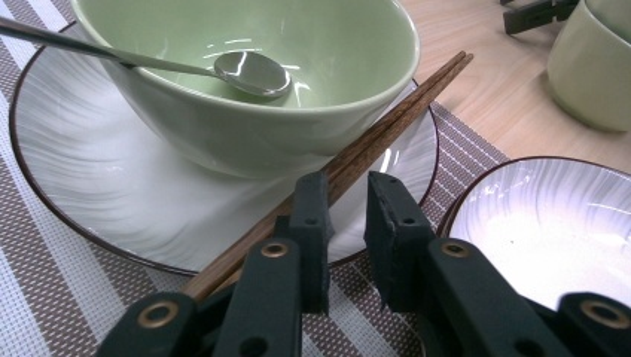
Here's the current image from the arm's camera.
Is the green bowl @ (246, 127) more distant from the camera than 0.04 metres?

yes

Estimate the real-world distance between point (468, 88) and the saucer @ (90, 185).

Somewhere around 0.257 metres.

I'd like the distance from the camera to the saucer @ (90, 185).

It's roughly 0.127 metres from the lens.

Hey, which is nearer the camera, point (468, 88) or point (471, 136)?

Point (471, 136) sits closer.

